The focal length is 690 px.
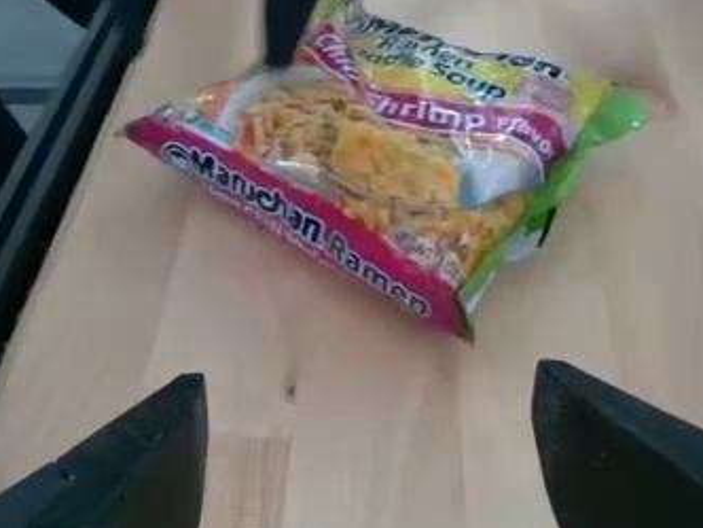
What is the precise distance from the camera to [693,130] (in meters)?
0.277

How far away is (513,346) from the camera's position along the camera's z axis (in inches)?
8.28

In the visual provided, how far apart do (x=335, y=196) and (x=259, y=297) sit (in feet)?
0.141

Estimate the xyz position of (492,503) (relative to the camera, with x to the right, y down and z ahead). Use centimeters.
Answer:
(3.6, 6.2, 17.7)

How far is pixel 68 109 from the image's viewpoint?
0.952ft

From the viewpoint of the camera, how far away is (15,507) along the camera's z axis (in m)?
0.061

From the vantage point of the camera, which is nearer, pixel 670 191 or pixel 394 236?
pixel 394 236

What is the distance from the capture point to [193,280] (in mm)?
227

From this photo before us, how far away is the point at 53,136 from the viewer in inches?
10.95

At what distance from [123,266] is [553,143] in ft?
0.484

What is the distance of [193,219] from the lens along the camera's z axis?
0.809 ft

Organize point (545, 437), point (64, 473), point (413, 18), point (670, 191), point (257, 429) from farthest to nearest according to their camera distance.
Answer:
point (413, 18) > point (670, 191) > point (257, 429) > point (545, 437) > point (64, 473)

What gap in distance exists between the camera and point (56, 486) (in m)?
0.065

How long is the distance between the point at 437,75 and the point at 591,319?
96mm

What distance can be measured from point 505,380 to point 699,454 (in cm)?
12.6

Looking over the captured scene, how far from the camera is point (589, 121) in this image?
0.779 feet

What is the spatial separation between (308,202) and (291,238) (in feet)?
0.046

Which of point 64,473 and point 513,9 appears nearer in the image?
point 64,473

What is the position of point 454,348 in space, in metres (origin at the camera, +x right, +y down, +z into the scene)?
(0.030, 0.026, 0.209)

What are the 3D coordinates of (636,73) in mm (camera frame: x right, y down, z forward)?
(119, -80, 302)

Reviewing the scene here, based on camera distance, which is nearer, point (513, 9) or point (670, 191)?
point (670, 191)

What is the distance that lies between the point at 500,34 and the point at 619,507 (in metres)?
0.276

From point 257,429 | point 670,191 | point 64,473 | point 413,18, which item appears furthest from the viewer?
point 413,18
